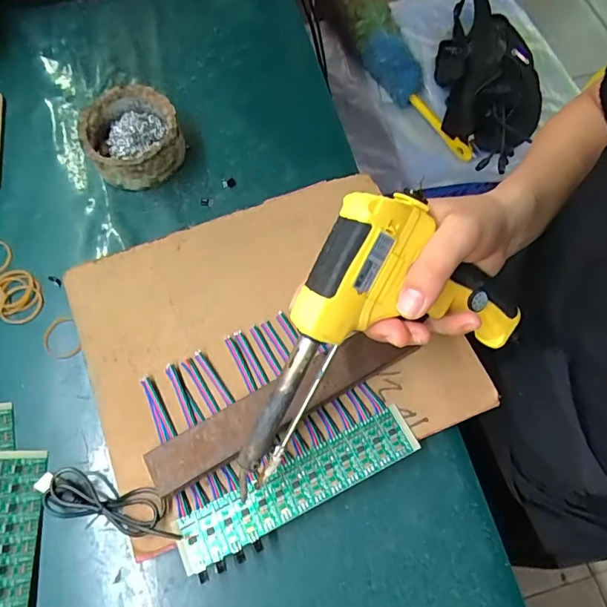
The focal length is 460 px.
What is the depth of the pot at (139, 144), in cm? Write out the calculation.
Edge pixels: (79, 137), (184, 137)
Physical size ≈ 9.3 cm
Size in the image = 184 − 79 = 105 px
Distance = focal length × physical size ÷ size in the image = 460 × 9.3 ÷ 105 = 40.7 cm
